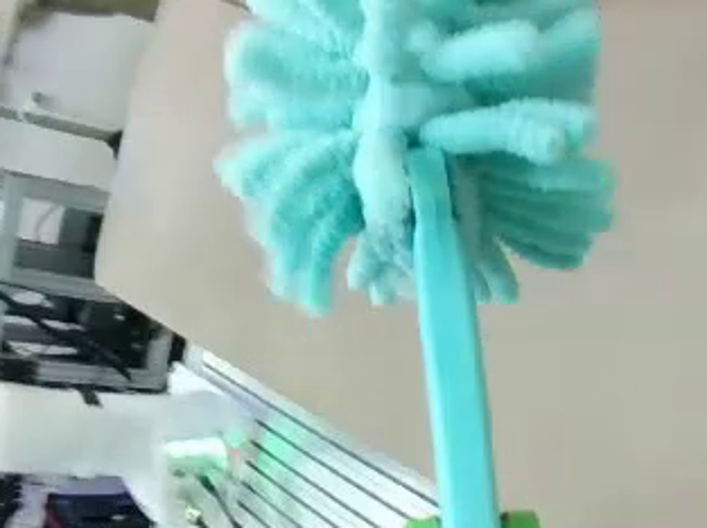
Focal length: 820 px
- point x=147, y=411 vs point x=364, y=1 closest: point x=364, y=1
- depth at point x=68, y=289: 241.9 centimetres
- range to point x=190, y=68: 105.1 centimetres
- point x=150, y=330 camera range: 272.7 centimetres
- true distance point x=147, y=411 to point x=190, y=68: 45.7 centimetres
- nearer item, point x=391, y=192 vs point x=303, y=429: point x=391, y=192
